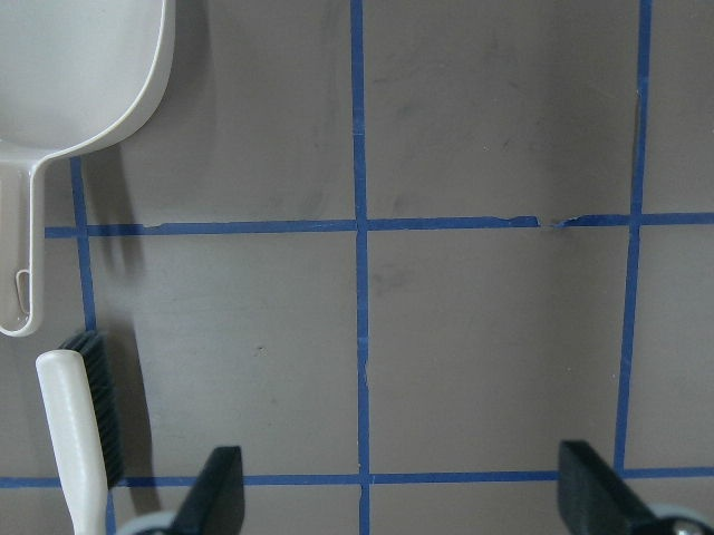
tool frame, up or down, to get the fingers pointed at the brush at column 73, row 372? down
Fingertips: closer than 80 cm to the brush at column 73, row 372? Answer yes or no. yes
